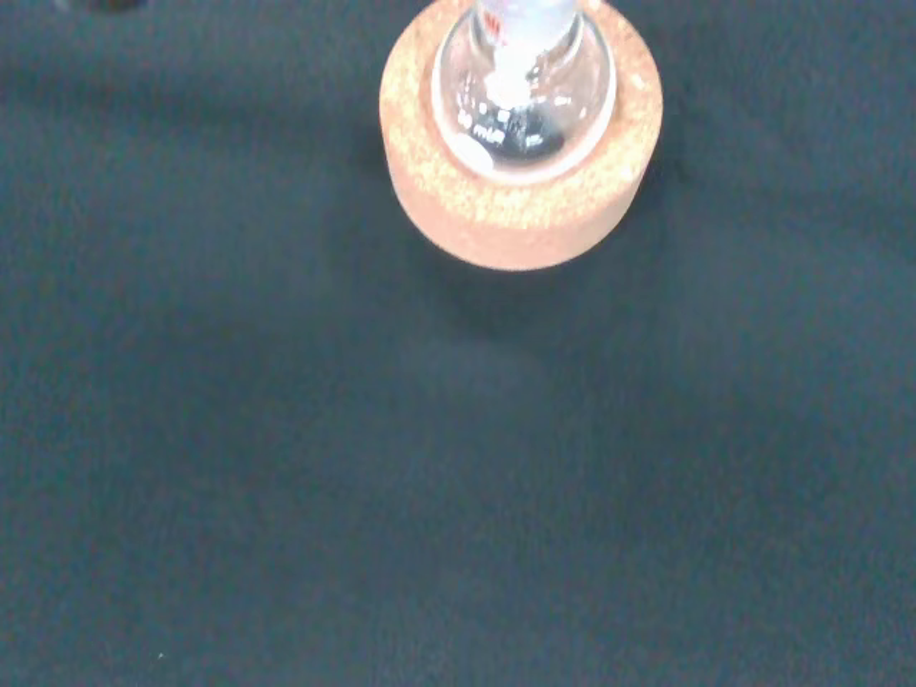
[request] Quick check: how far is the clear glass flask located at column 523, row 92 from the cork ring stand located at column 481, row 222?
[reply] The distance is about 3.5 centimeters.
